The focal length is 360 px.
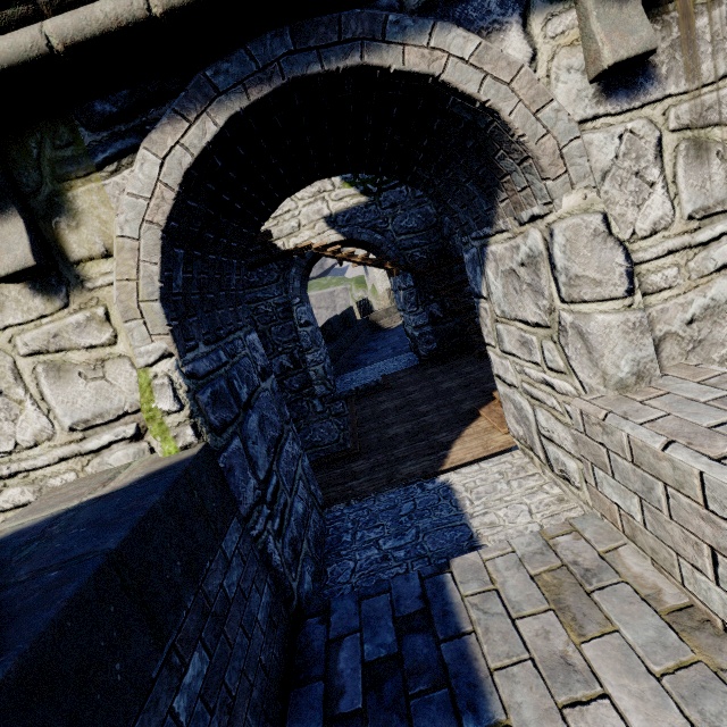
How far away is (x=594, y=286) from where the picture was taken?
2479 millimetres

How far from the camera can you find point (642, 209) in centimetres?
255

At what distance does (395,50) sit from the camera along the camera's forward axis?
86.8 inches

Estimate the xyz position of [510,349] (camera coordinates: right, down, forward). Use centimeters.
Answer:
(165, -16, 408)

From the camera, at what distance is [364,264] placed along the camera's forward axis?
33.8 feet

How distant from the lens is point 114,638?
1.39m

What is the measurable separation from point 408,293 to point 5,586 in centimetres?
962

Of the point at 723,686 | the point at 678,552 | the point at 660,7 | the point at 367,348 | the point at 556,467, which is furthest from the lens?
the point at 367,348

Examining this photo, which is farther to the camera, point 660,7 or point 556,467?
point 556,467

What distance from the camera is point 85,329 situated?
251 centimetres

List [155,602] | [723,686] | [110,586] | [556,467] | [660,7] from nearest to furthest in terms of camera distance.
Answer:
[110,586] → [155,602] → [723,686] → [660,7] → [556,467]

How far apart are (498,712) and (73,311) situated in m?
3.55

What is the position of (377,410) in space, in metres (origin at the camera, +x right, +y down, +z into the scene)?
(0.33, 1.08, 8.33)

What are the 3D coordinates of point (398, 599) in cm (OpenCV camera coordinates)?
(27, 185, 285)

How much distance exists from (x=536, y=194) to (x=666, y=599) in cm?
276

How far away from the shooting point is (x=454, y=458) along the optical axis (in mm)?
5367

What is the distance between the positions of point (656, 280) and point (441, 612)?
2.88 metres

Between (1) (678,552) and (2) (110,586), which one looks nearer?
(2) (110,586)

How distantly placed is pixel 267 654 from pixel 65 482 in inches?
76.1

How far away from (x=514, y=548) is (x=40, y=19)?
450 cm

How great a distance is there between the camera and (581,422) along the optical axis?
2.74 m

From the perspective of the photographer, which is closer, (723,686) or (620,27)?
(723,686)

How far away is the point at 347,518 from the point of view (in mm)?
4848
